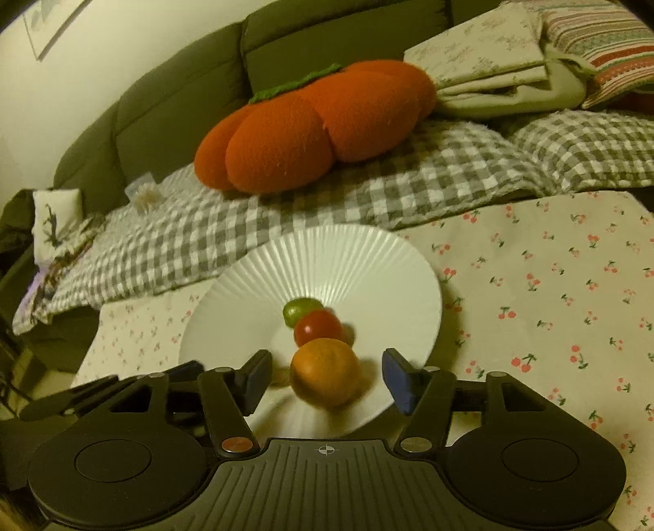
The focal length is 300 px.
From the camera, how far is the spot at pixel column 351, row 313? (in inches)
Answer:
9.9 inches, roughly.
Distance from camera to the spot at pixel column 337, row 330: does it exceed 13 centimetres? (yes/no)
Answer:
yes
